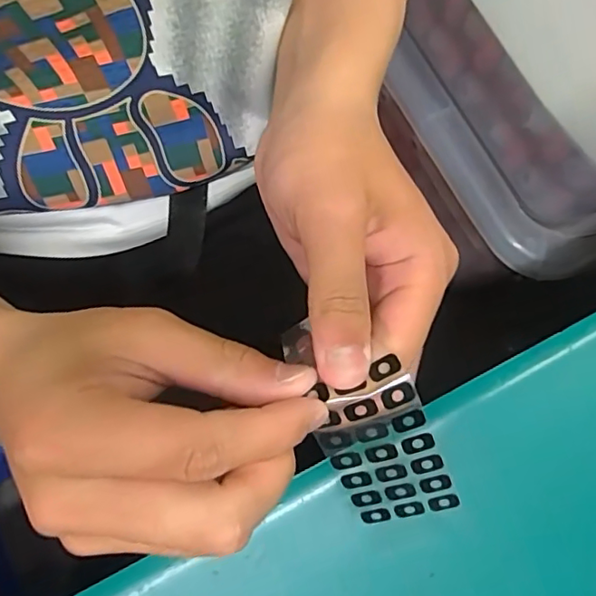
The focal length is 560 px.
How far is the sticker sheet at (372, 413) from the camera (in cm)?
20.0
